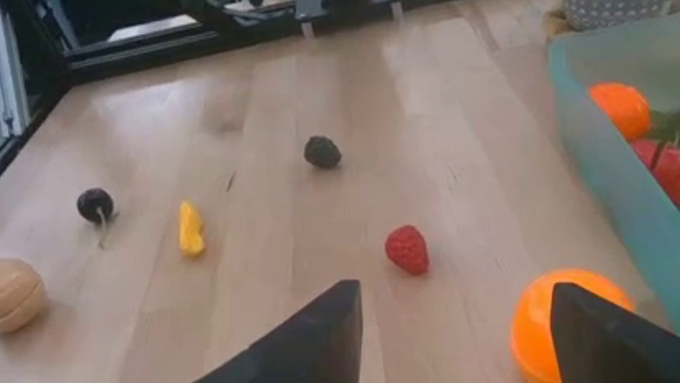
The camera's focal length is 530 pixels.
If you extend the line from the round orange toy fruit at (x=620, y=101) through the dark berry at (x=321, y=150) beyond the dark berry, does it keep heading left or right horizontally?
left
Would you disagree or agree that, from the camera's view, the dark berry is not on the gripper's right?
agree
